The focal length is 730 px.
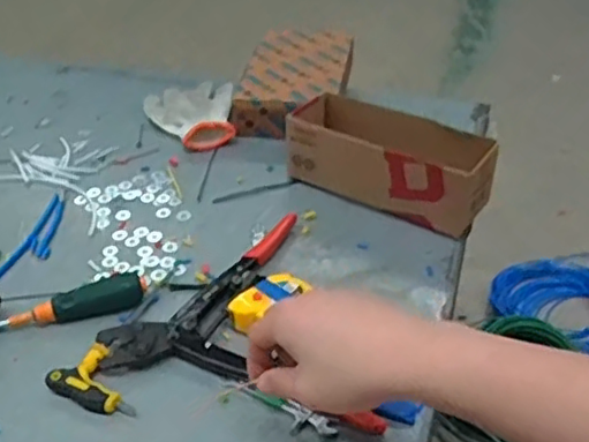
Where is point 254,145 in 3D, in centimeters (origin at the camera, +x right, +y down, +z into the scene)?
(-5.4, -10.0, 97.5)

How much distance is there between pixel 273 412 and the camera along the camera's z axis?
2.012 ft

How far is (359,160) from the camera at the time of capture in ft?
2.697

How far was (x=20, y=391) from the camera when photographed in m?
0.642

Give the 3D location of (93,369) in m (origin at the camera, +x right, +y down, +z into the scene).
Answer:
(-0.181, 0.134, 0.643)

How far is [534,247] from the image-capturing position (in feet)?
5.545

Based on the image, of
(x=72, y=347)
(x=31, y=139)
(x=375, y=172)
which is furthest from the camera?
(x=31, y=139)

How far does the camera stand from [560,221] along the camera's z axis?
165.1 cm

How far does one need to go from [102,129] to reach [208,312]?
1.431 ft

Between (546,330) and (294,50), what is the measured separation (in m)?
0.581

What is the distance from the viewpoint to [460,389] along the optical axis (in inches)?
17.63

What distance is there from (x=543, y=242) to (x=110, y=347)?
1253 mm

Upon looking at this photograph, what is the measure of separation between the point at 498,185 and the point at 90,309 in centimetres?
117.0

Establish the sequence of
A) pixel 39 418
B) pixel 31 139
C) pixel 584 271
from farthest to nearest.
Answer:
1. pixel 584 271
2. pixel 31 139
3. pixel 39 418

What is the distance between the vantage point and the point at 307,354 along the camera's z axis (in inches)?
18.99

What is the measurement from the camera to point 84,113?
1.072m

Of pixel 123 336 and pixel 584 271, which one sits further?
pixel 584 271

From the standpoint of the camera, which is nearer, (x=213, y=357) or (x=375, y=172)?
(x=213, y=357)

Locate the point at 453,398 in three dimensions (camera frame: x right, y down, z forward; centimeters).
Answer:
(9.8, 10.9, 45.0)

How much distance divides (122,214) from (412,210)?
1.107 feet

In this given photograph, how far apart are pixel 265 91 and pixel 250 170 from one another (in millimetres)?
120

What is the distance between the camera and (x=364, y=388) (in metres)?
0.471

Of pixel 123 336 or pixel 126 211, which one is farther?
pixel 126 211
